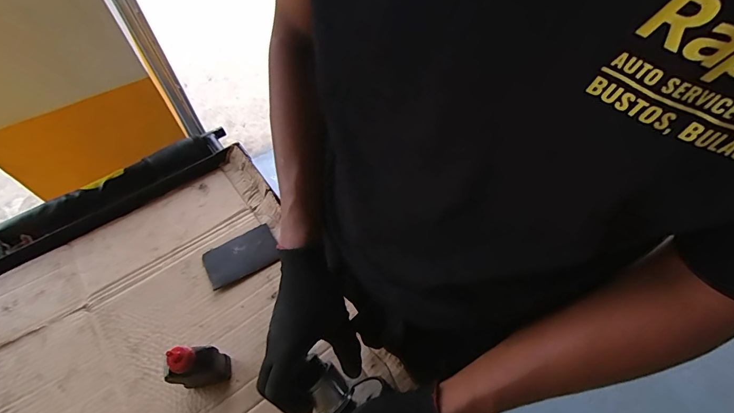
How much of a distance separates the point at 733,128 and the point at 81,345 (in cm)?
68.6

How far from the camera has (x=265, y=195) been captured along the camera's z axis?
612 millimetres

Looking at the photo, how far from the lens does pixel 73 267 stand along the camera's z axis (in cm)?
55.6

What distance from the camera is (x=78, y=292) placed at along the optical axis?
53.6cm

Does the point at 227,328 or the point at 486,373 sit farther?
the point at 227,328

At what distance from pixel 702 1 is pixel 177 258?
634 millimetres

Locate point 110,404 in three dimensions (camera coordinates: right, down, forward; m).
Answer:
(-0.326, 0.250, 0.456)

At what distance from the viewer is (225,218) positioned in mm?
619

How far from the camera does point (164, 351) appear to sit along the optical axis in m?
0.49

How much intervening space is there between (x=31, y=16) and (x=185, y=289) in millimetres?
790

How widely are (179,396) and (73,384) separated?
0.442ft

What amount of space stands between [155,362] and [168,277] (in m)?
0.12

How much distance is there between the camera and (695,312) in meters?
0.26

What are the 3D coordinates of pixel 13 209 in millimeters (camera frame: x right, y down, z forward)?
(-1528, 14, 1552)

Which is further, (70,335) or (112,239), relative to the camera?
(112,239)

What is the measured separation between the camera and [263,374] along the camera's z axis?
0.39 m

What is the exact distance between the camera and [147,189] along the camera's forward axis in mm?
620

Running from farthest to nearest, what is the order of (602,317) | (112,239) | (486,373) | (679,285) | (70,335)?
(112,239) → (70,335) → (486,373) → (602,317) → (679,285)

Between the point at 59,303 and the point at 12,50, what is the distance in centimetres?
69.0

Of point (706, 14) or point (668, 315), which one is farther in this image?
point (668, 315)

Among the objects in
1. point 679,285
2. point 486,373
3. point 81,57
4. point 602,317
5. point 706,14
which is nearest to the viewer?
point 706,14

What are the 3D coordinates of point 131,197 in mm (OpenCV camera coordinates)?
(-400, -15, 612)

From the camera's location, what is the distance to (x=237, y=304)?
540mm
